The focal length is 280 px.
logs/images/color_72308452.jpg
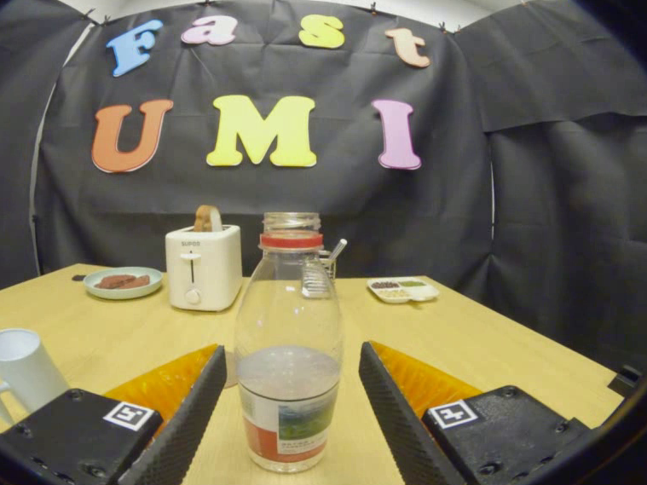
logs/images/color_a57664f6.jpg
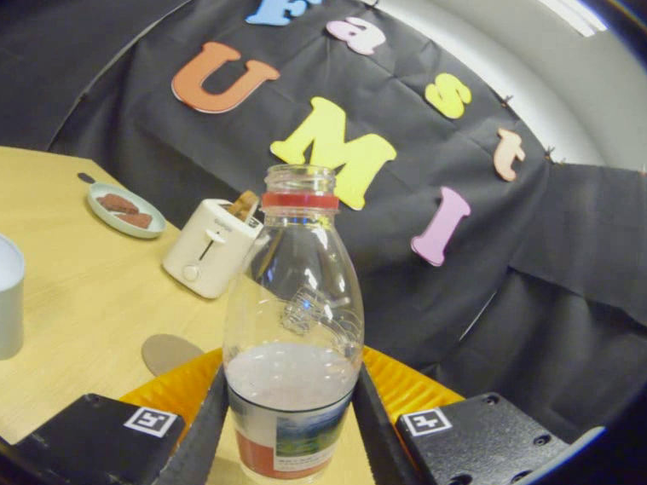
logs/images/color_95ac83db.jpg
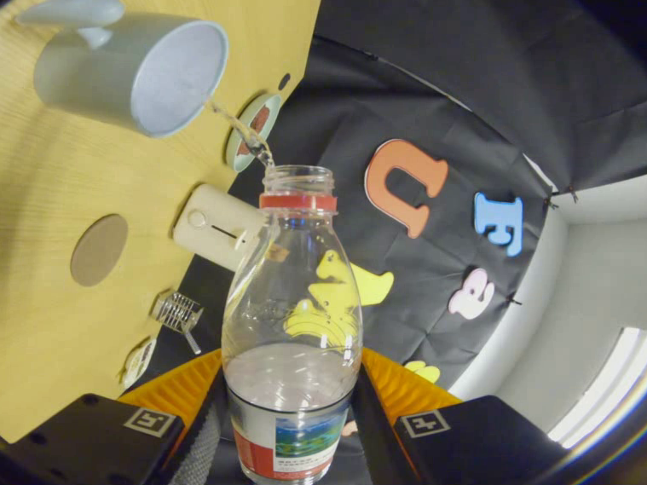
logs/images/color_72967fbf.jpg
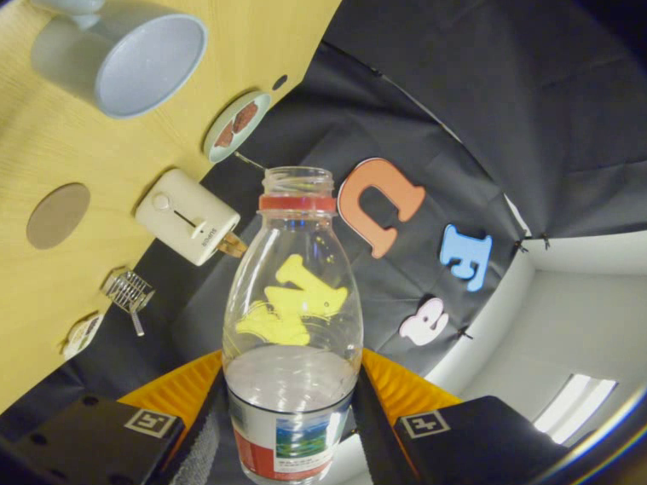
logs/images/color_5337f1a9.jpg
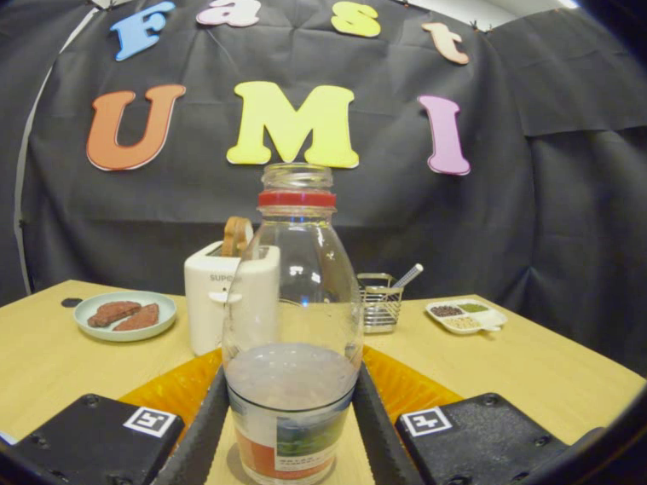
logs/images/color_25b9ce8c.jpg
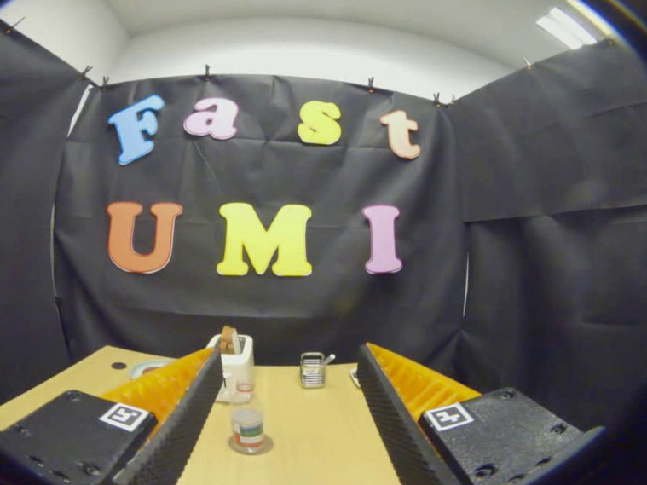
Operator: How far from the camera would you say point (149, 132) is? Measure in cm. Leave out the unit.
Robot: 93.6
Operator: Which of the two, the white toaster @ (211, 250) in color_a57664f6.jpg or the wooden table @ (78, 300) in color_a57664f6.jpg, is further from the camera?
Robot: white toaster
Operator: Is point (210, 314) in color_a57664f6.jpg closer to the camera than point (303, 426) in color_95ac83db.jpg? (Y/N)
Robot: N
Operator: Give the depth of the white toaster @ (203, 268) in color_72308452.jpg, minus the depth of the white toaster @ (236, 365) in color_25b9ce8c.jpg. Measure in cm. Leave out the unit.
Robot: -14.0
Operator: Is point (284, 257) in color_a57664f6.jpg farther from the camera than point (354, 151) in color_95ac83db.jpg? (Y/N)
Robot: N
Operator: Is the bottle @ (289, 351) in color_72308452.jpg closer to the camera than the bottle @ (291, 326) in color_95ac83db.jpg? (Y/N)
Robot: N
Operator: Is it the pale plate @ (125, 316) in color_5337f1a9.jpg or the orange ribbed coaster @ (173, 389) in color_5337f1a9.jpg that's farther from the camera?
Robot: pale plate
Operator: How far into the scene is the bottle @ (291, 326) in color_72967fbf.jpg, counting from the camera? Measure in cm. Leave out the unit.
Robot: 9.8
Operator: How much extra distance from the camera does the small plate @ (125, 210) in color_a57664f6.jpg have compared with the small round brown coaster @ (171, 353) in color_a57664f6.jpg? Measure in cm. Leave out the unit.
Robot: 24.4
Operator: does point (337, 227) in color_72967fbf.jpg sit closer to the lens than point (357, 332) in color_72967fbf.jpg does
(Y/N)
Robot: N
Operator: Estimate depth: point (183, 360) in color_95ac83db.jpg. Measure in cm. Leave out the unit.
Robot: 83.0
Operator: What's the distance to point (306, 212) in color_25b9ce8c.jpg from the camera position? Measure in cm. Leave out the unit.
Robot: 103.9
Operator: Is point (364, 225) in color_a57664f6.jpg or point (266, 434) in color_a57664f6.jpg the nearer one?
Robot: point (266, 434) in color_a57664f6.jpg
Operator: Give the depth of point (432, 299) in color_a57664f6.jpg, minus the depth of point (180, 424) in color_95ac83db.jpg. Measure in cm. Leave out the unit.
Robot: 88.0
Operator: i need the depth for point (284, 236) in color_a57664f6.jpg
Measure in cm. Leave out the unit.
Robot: 10.5
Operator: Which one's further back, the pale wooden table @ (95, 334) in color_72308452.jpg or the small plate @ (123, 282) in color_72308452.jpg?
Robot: small plate
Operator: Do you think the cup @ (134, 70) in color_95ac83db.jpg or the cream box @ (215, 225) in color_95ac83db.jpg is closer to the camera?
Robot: cup
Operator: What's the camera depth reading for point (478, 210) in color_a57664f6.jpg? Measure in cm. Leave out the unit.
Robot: 95.7
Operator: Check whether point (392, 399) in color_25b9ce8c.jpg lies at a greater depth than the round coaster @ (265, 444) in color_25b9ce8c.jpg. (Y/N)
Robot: N
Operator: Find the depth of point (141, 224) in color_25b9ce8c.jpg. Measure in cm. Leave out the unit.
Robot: 89.5
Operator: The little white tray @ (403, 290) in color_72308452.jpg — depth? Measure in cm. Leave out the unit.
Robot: 62.0
